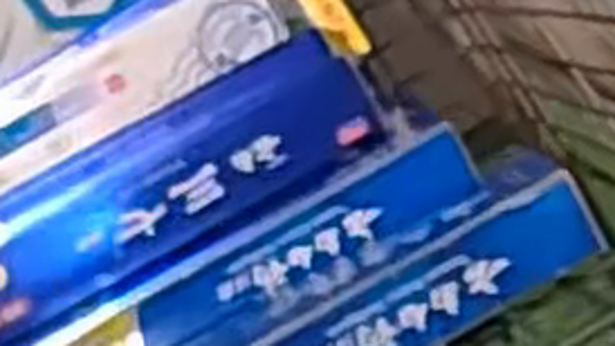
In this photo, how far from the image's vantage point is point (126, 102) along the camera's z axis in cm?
77.2

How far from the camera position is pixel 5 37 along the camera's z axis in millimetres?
810

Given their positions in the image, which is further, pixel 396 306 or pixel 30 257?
pixel 30 257

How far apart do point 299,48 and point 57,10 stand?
125 millimetres

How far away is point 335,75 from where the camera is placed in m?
0.75

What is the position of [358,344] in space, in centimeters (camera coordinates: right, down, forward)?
(2.1, 7.2, 67.5)

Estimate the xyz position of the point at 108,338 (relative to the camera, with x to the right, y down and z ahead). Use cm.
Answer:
(-8.8, 7.4, 72.8)

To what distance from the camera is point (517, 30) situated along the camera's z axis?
91.9 centimetres

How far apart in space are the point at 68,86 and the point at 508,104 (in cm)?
32.4

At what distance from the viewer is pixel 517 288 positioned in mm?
683

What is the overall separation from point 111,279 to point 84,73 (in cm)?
9.8

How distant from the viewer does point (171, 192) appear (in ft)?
2.44

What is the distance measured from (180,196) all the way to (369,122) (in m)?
0.09

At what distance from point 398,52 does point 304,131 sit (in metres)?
0.26

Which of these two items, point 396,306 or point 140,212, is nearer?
point 396,306

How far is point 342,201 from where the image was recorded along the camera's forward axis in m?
0.73

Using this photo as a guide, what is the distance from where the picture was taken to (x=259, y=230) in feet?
2.42

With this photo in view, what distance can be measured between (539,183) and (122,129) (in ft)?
0.69

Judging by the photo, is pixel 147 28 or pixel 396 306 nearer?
pixel 396 306

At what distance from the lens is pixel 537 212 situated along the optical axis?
2.237 feet

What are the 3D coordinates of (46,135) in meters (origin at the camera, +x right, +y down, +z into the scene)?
(-0.122, -0.017, 0.774)
